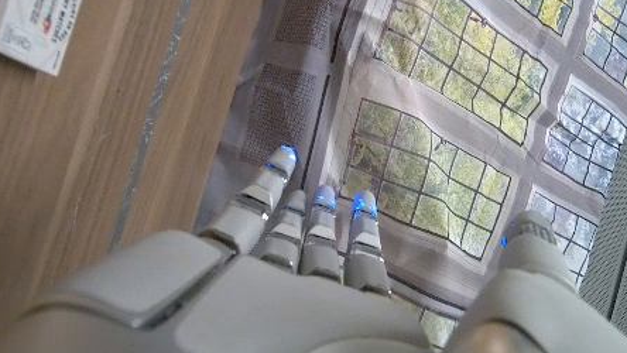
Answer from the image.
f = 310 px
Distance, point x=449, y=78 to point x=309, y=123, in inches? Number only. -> 10.3
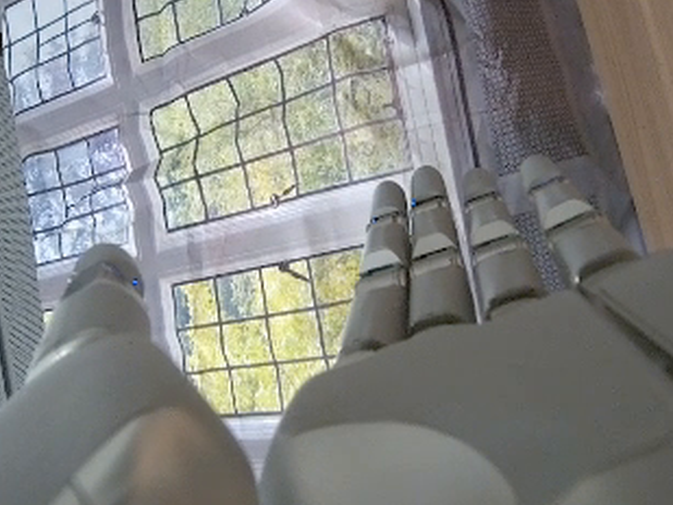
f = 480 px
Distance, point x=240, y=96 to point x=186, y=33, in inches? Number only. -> 4.7
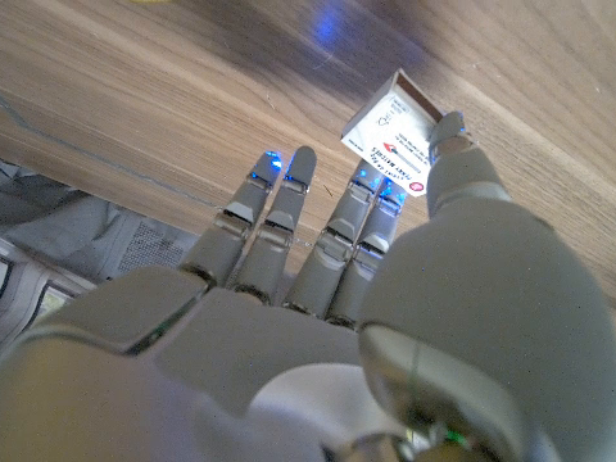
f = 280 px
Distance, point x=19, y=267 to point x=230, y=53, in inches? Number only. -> 23.9
